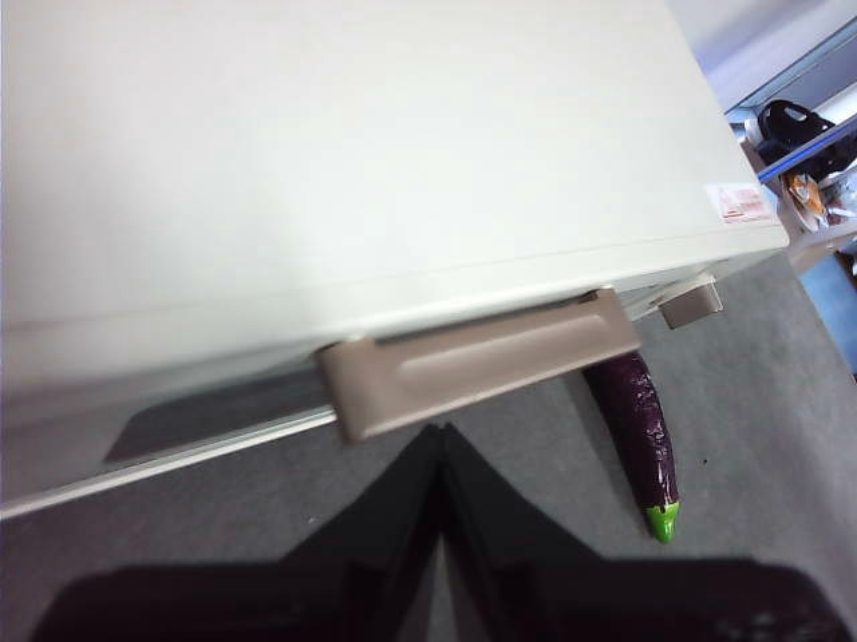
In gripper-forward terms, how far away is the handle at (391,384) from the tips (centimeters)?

5 centimeters in the pointing direction.

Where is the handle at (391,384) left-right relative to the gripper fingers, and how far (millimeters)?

It comes to 14 millimeters to the left.

